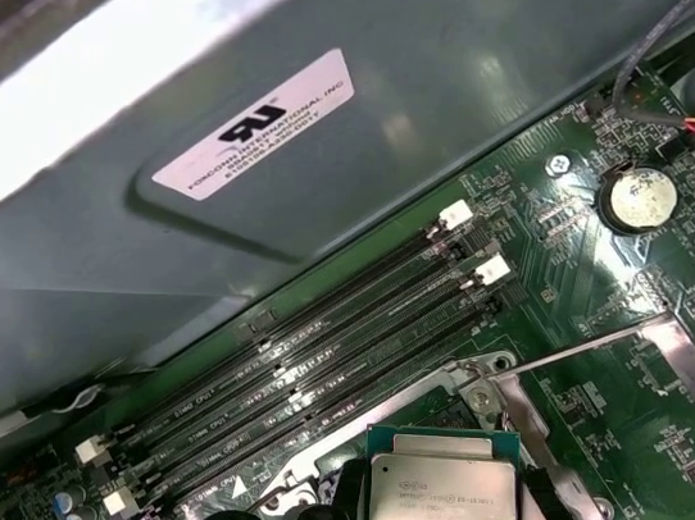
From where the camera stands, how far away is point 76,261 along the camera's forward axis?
0.075 m

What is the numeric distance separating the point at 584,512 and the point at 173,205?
156 mm

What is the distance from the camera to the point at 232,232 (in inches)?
4.09

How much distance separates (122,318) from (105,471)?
0.277 feet

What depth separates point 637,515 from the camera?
0.529ft

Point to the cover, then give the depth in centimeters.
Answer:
(693, 369), 11.9 centimeters

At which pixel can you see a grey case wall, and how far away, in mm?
[440,78], 94 mm

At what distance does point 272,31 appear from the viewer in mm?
53

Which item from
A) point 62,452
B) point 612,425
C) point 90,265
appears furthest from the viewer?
point 62,452

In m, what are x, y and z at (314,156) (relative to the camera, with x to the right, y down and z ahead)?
(-0.006, -0.019, 0.093)

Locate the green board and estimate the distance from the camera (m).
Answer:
(618, 443), 0.164 m

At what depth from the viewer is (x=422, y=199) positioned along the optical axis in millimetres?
176

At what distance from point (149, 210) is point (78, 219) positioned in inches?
0.45

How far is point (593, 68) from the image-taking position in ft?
0.532

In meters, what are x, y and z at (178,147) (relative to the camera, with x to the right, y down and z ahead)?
(-0.021, -0.014, 0.063)

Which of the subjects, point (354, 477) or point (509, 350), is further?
point (509, 350)

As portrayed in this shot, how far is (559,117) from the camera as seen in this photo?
0.174 m

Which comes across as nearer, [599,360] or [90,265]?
[90,265]

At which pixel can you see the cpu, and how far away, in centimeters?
[443,509], 14.1 centimeters

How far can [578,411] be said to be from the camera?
0.165 meters

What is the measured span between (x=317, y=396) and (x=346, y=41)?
13.6 cm
